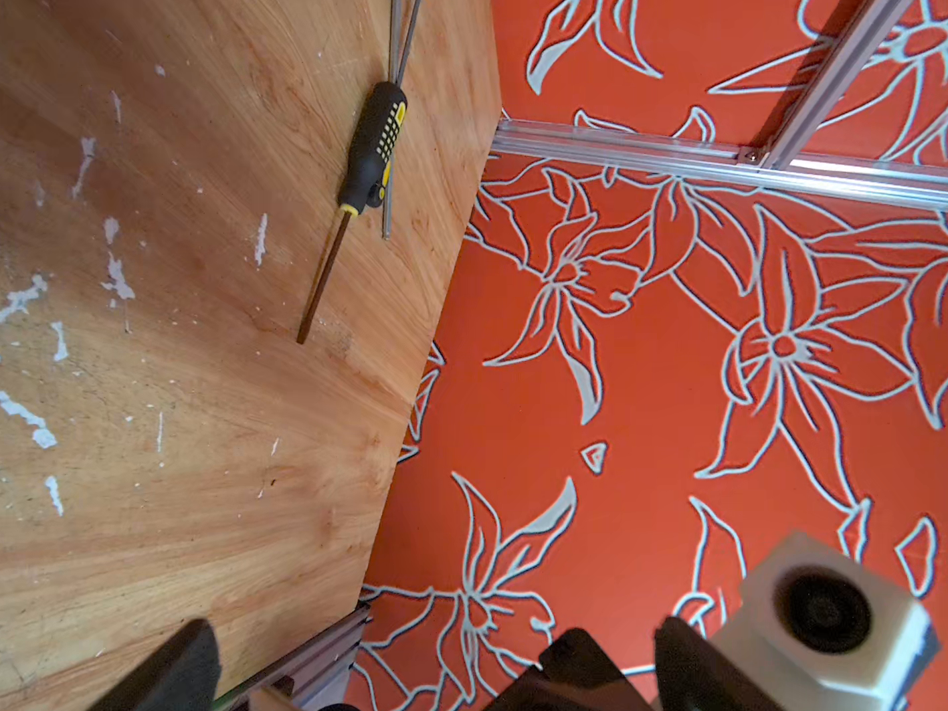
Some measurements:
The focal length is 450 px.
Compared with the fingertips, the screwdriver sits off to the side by 31 millimetres to the left.
